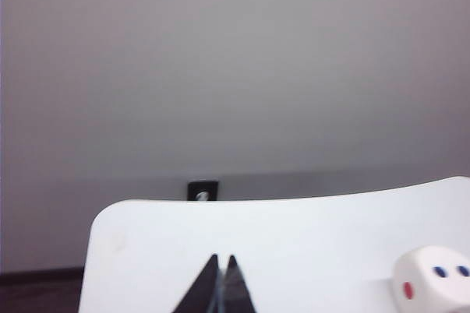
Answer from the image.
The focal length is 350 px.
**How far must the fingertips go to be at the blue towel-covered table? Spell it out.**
Not in this picture.

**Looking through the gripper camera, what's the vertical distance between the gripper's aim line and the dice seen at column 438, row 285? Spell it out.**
Down two hundred seventy-four millimetres.

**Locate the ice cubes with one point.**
Not in this picture.

